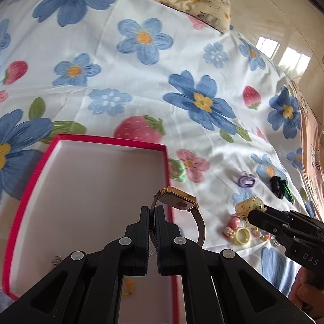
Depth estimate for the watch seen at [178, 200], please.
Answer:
Approximately 13.9 centimeters.
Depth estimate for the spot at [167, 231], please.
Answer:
Approximately 9.0 centimeters.
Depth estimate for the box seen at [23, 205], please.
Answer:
Approximately 14.5 centimeters.
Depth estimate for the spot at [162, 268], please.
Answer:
Approximately 6.3 centimeters.
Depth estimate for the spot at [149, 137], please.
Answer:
Approximately 32.9 centimeters.
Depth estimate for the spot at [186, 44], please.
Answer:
Approximately 41.3 centimeters.
